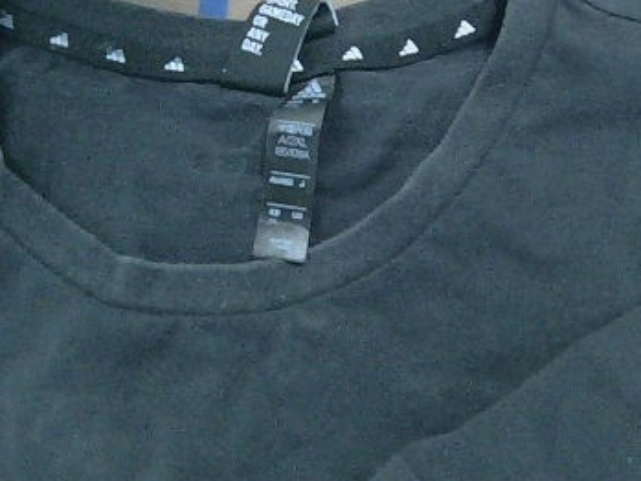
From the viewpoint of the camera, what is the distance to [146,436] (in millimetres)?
254

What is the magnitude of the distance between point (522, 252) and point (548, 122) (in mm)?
43

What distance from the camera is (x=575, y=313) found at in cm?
25.0

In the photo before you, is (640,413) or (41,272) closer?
(640,413)

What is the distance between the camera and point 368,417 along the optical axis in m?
0.249

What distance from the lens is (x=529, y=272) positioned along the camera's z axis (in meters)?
0.254

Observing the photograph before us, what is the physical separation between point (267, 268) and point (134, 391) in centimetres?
5.3

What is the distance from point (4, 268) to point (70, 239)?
2.2 cm

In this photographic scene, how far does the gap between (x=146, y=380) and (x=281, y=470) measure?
48 millimetres

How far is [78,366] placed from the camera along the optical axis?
0.260 m

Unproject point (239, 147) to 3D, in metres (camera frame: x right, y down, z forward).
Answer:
(-0.026, -0.030, 0.273)

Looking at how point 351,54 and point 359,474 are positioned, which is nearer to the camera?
point 359,474

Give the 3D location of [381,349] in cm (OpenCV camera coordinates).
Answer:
(1.8, 3.2, 25.3)

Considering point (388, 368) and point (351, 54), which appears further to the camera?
point (351, 54)

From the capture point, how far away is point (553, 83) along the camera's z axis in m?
0.265

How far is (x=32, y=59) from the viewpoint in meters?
0.286

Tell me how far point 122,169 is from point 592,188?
148mm

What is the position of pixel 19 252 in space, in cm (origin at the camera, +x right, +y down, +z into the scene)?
(-9.3, 0.4, 27.0)

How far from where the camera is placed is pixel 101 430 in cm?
25.6

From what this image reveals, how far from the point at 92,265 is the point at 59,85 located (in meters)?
0.063

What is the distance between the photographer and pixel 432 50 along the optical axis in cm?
27.5
